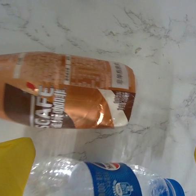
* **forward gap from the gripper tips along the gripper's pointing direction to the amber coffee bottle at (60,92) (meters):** 0.023
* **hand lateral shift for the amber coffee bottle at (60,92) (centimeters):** left 3.5
